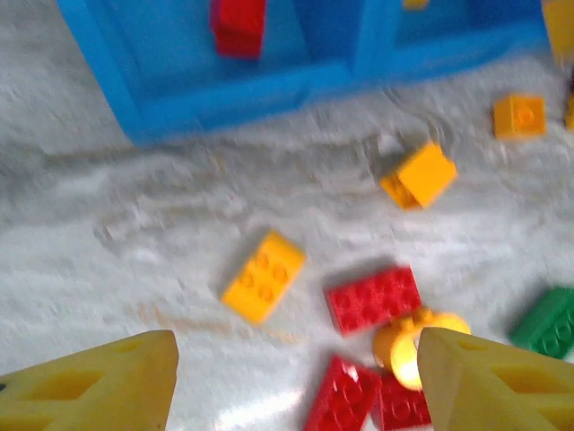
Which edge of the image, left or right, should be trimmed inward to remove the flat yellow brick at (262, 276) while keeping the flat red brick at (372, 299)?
Left.
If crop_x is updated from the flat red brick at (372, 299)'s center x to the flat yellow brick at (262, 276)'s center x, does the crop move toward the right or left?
Left.
